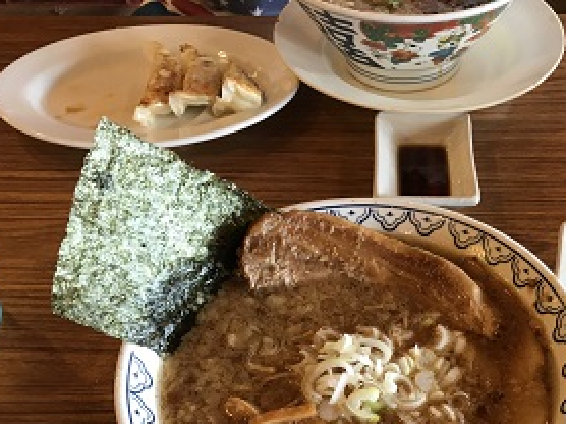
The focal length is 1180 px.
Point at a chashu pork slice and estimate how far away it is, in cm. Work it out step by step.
Pixel: (361, 261)
Edges: (247, 235), (493, 308)
Apparent span = √((493 − 247)² + (308 − 235)²) = 257 px
True span ≈ 12.7 cm
Depth = focal length × true span ÷ apparent span = 1180 × 12.7 ÷ 257 = 58.3 cm
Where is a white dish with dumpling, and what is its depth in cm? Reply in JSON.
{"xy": [125, 78], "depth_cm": 77.7}
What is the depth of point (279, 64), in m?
0.76
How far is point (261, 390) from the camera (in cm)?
55.9
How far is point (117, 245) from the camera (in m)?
0.53
